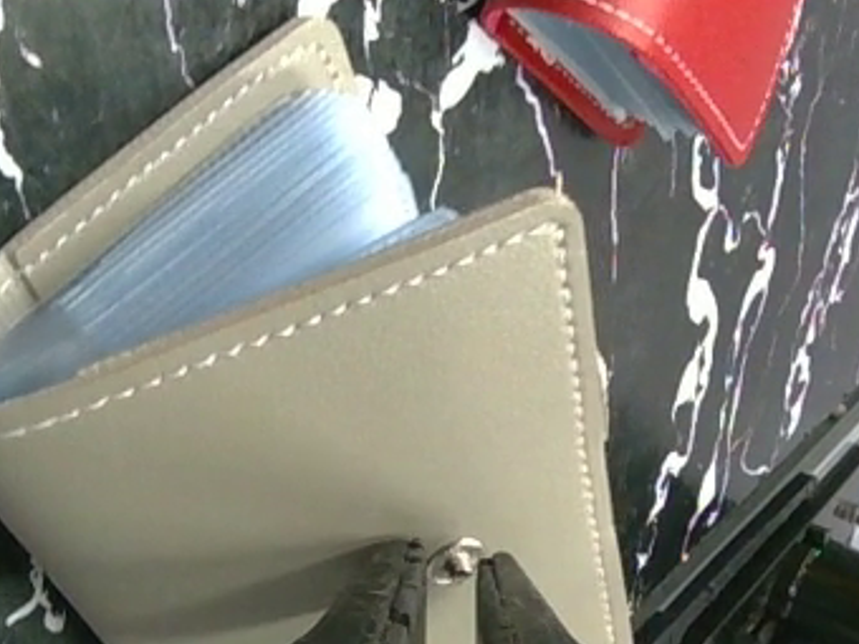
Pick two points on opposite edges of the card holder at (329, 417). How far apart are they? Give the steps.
Physical size ≈ 7.8 cm
Opposite edges: (98, 635), (581, 244)
Apparent size = √((581 − 98)² + (635 − 244)²) = 621 px
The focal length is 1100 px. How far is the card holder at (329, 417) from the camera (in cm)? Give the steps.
Depth = focal length × physical size / apparent size = 1100 × 7.8 / 621 = 13.8 cm
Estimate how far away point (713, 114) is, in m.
0.199
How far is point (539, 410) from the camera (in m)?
0.139
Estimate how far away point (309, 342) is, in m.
0.122
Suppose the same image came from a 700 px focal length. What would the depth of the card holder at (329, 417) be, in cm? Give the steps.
Depth = focal length × physical size / apparent size = 700 × 7.8 / 621 = 8.8 cm
